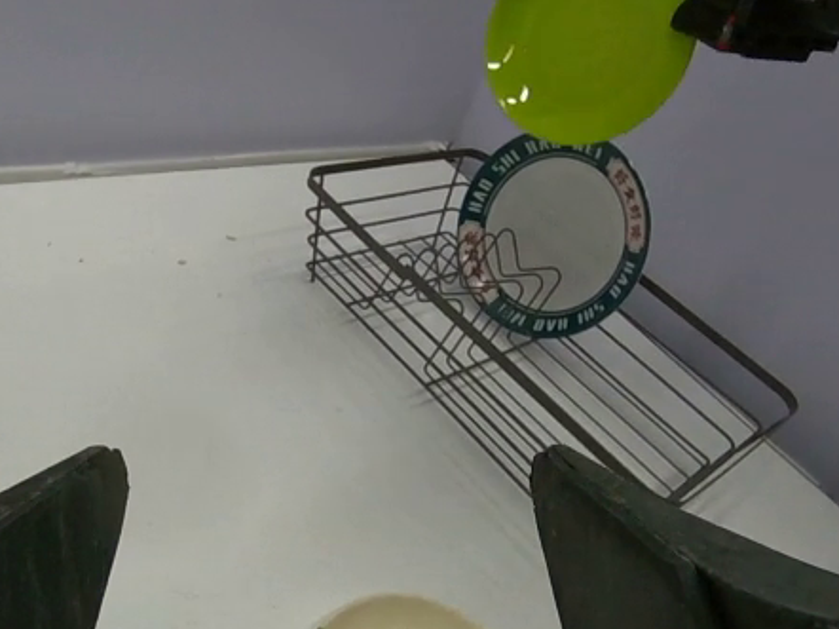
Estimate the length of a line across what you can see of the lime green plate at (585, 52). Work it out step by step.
Real size ≈ 13.6 cm
Opposite edges: (488, 35), (682, 35)
Apparent size = 682 - 488 = 194 px
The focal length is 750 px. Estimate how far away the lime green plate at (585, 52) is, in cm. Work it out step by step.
Depth = focal length × real size / apparent size = 750 × 13.6 / 194 = 52.6 cm
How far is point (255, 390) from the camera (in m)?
0.583
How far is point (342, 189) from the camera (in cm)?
85.9
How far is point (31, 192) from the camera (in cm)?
67.2
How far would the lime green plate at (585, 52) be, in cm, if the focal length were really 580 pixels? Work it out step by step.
Depth = focal length × real size / apparent size = 580 × 13.6 / 194 = 40.7 cm
